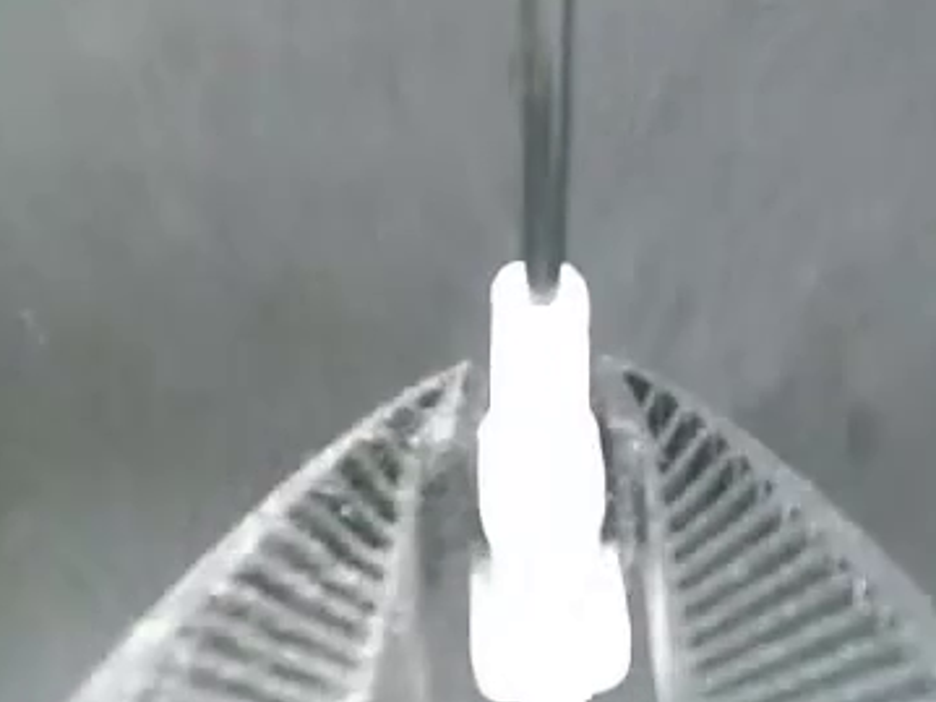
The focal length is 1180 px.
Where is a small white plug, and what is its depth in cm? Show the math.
Location: (535, 497)
Opposite edges: (478, 501), (606, 501)
Apparent size = 606 - 478 = 128 px
True size ~ 1.3 cm
Depth = focal length * true size / apparent size = 1180 * 1.3 / 128 = 12.0 cm
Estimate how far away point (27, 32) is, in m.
0.188
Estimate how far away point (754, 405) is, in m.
0.193
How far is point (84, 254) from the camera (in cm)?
18.5
